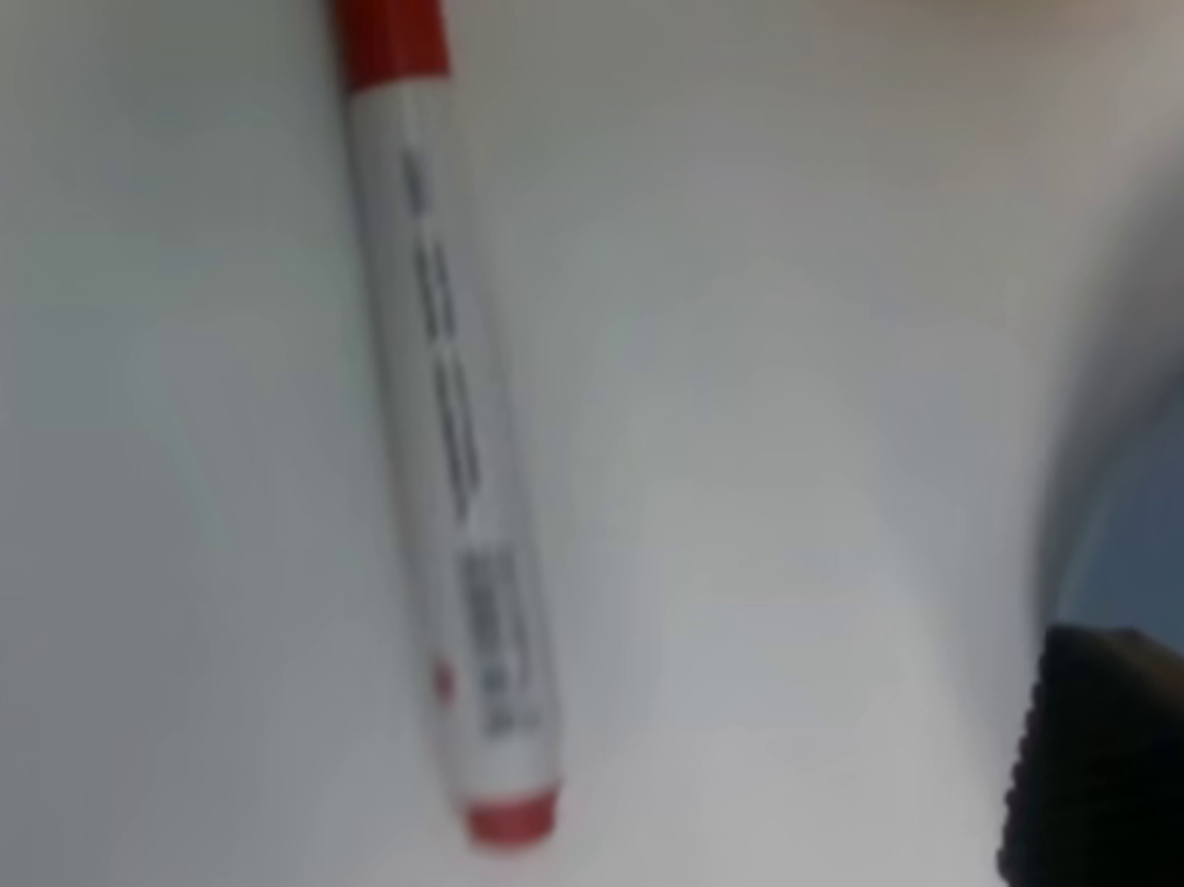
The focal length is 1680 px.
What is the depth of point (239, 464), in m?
0.25
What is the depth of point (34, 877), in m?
0.24
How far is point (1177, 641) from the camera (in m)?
0.26
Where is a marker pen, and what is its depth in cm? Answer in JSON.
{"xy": [461, 500], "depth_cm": 23.6}
